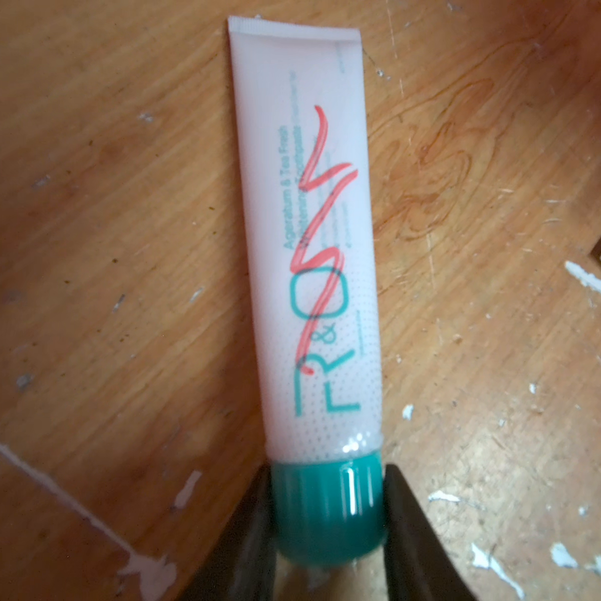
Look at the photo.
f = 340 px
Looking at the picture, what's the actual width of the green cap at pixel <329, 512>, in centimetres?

About 2.6 cm.

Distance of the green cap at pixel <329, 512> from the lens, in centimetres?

Maybe 7.8 cm.

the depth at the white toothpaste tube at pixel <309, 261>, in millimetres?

The depth is 92 mm.

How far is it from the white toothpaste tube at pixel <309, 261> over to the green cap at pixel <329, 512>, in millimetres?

58 mm

